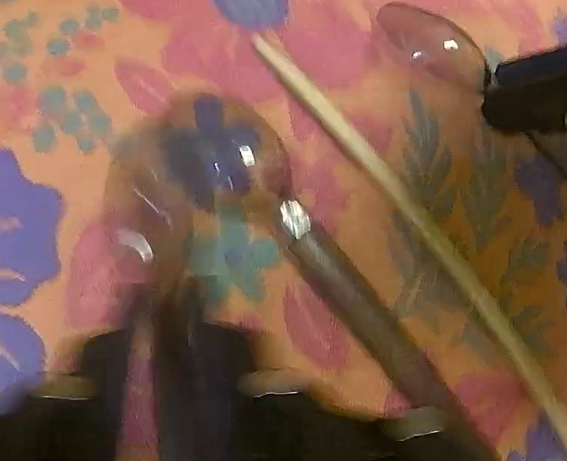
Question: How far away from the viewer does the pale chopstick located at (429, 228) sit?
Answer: 15.1 centimeters

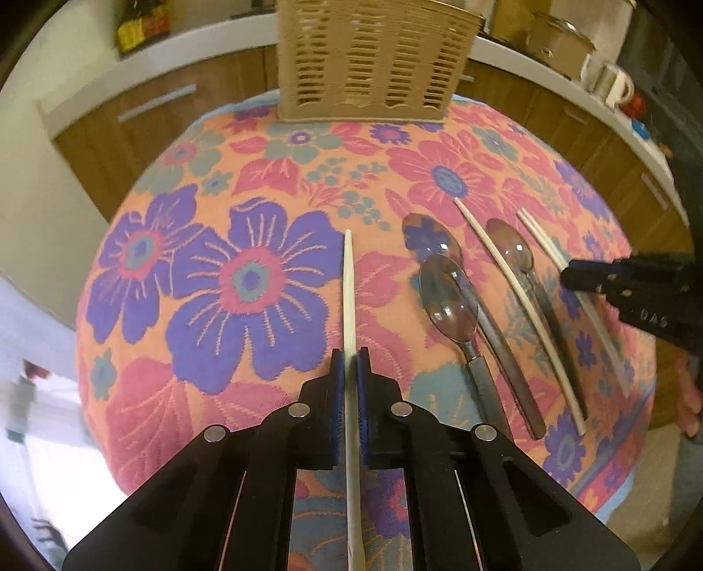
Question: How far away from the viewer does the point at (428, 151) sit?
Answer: 21.9 centimeters

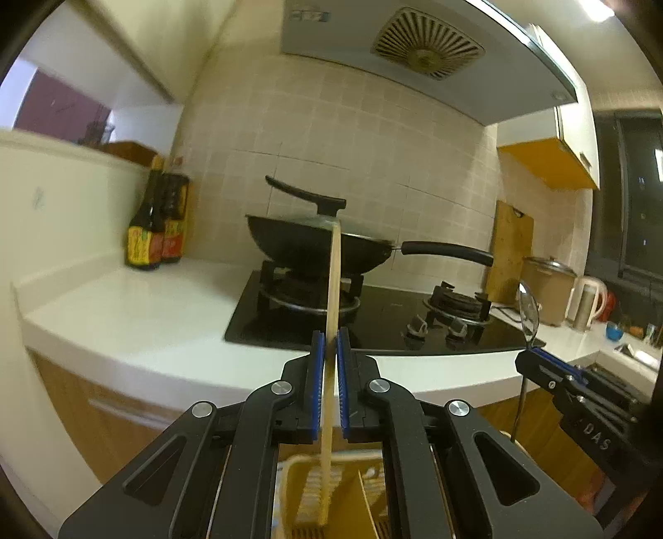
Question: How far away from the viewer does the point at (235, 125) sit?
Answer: 67.1 centimeters

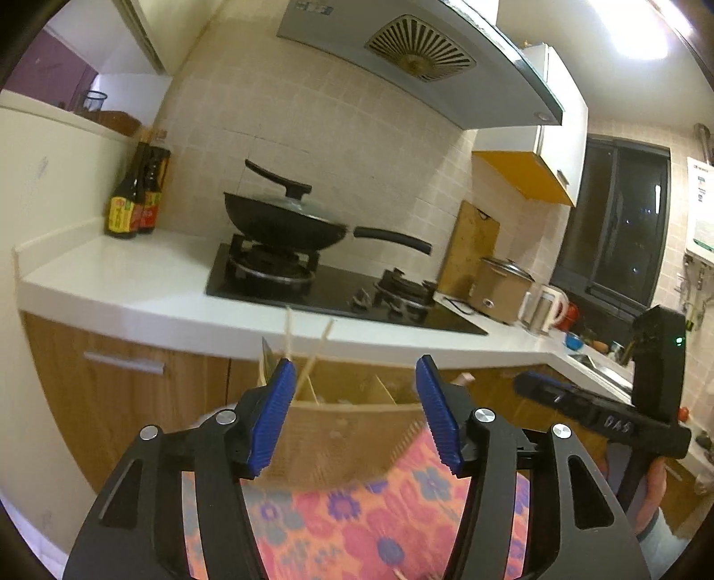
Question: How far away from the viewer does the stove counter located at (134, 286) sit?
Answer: 31.6 centimeters

